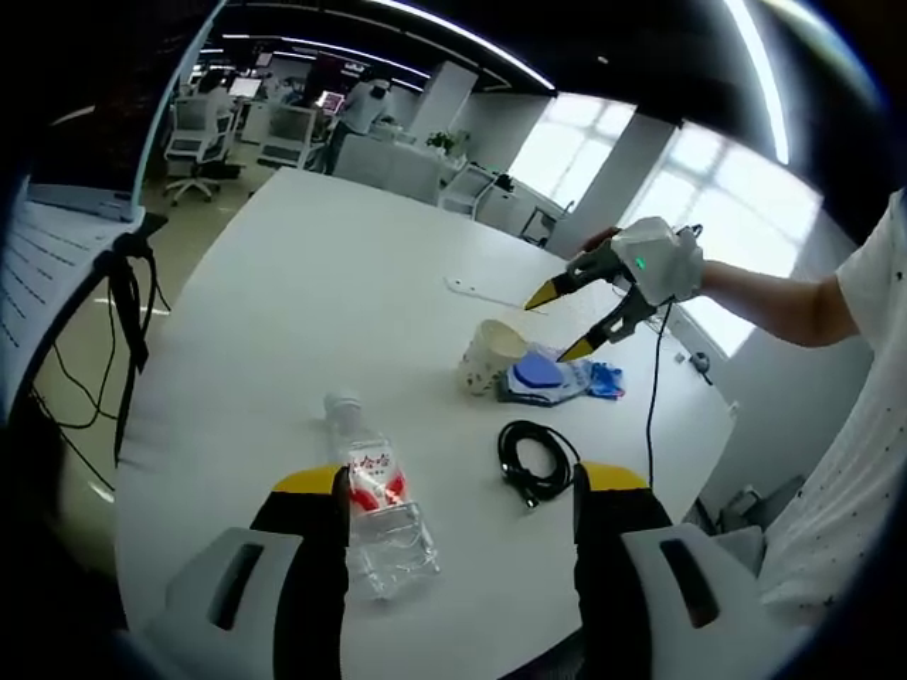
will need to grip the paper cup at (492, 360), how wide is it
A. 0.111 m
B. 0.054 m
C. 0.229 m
B. 0.054 m
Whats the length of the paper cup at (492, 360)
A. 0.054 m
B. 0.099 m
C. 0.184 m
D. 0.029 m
B. 0.099 m
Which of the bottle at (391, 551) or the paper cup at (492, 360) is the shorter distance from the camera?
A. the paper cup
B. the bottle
B. the bottle
